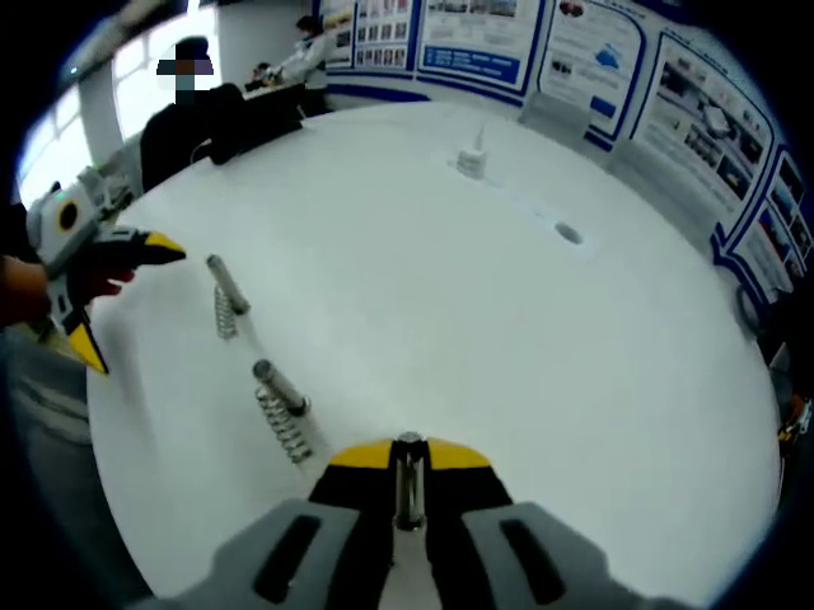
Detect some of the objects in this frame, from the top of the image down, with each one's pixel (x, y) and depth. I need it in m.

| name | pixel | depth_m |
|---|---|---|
| metal spring | [225, 320] | 0.178 |
| metal spring | [276, 413] | 0.146 |

